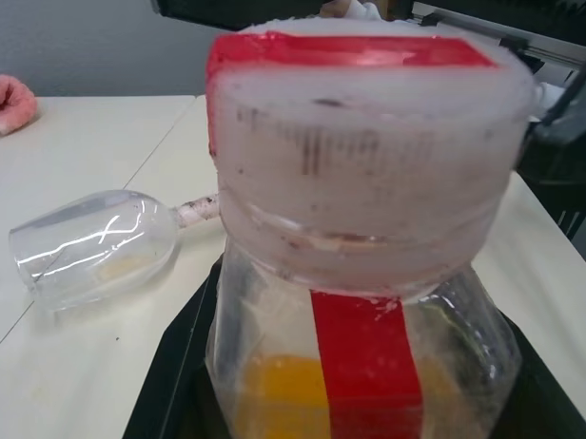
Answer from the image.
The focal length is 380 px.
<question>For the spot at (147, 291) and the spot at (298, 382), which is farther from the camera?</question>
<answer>spot at (147, 291)</answer>
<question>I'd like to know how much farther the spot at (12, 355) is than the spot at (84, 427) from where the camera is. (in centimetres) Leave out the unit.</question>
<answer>3.7</answer>
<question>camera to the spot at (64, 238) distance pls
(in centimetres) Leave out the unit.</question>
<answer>22.8</answer>
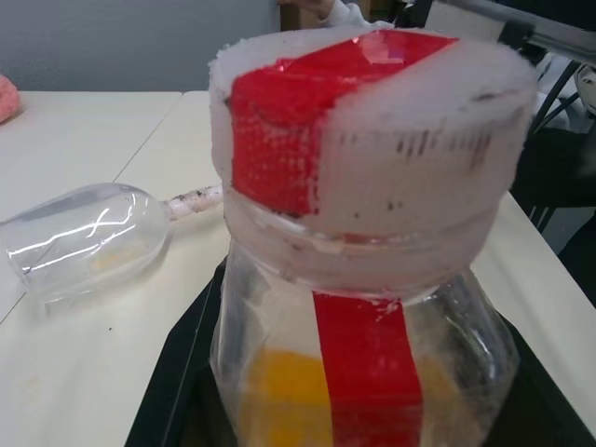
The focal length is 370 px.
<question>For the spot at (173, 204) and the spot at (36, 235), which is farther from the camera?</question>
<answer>spot at (173, 204)</answer>
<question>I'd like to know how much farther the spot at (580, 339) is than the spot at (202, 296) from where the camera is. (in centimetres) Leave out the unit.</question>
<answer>17.3</answer>
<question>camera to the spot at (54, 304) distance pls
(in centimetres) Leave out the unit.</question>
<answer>25.4</answer>
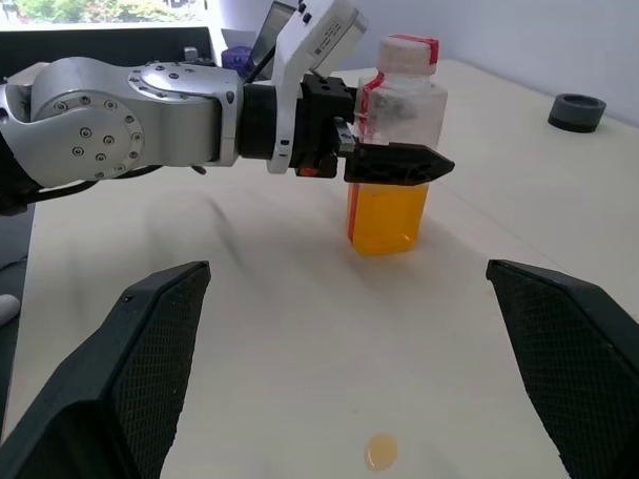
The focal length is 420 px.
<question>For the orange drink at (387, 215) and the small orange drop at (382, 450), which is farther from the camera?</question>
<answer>orange drink</answer>
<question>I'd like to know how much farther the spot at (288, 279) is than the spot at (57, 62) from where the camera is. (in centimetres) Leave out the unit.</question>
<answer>10.0</answer>
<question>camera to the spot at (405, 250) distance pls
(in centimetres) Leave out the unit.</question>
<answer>35.2</answer>
